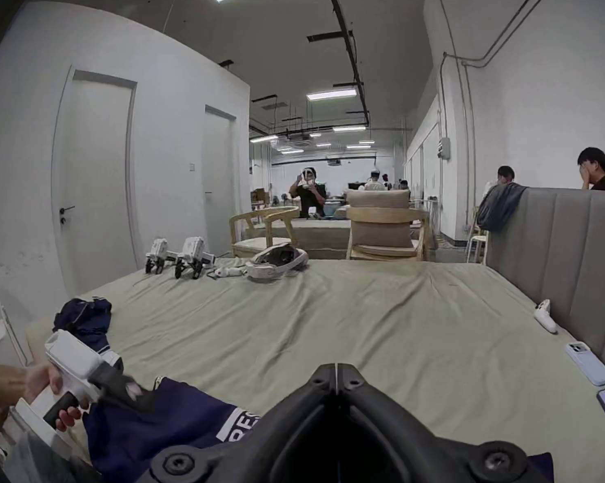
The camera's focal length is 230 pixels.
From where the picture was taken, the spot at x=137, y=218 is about 204.8 cm away.
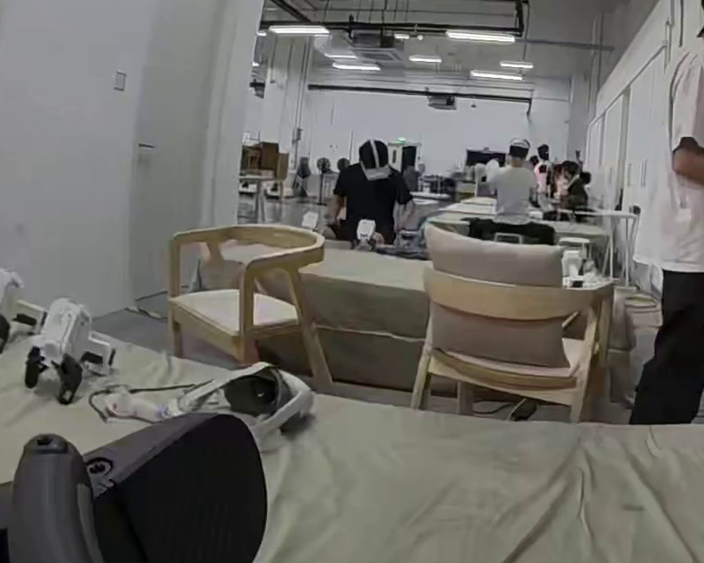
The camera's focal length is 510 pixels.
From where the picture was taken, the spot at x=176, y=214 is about 359.4 cm away.
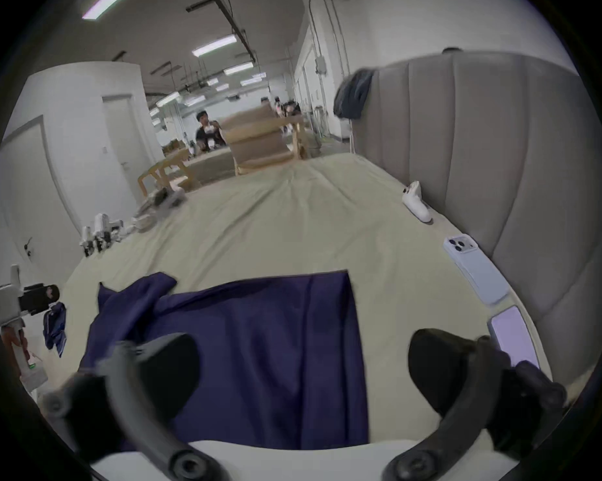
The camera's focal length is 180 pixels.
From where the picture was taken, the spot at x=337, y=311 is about 22.5 cm away.
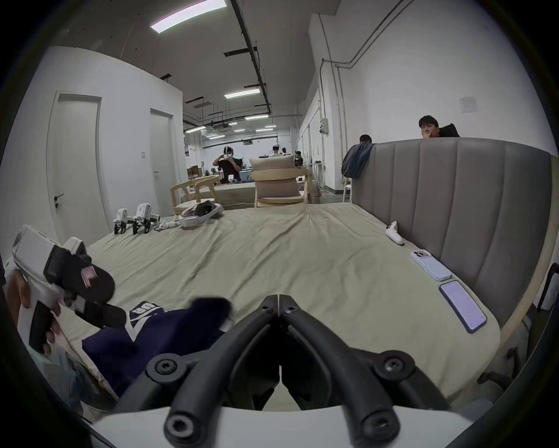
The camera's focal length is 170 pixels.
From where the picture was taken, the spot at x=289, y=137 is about 723.6 cm away.
